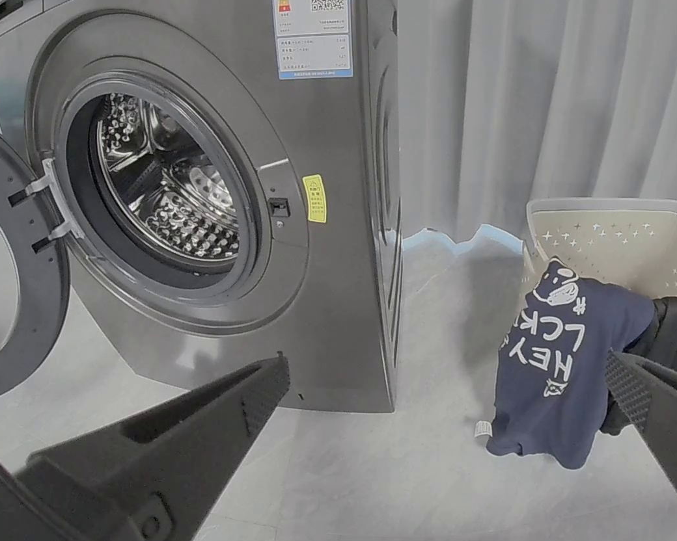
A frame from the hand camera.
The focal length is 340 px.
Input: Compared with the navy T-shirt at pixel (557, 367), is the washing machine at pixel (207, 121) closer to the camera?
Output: yes
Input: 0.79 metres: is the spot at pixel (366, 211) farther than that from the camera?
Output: no
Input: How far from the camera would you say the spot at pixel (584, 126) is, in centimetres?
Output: 67.9 centimetres
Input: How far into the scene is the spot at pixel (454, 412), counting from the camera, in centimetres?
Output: 62.6 centimetres
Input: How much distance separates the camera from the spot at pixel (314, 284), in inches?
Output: 17.0 inches
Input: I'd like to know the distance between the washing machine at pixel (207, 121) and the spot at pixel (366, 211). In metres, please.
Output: 0.189 metres
